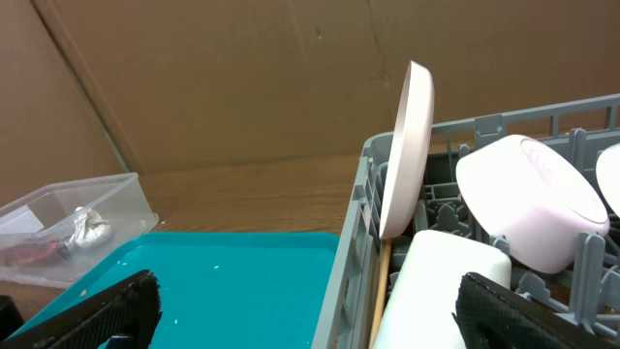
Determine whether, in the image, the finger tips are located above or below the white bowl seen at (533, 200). Below.
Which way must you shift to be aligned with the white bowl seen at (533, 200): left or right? Right.
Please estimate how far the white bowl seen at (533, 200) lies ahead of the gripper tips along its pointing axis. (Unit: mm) 126 millimetres.
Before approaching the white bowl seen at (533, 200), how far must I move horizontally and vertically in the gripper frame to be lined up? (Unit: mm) Right 163 millimetres, down 40 millimetres.
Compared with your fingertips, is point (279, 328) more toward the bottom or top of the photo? Bottom.
